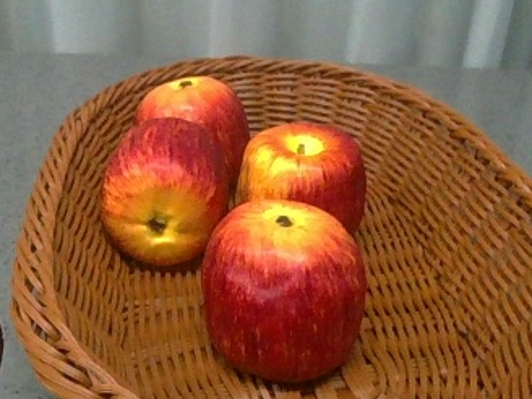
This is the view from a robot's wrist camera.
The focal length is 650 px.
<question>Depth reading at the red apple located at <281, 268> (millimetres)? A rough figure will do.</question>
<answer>About 246 mm</answer>
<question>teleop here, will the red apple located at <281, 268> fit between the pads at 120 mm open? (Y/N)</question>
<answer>Y</answer>
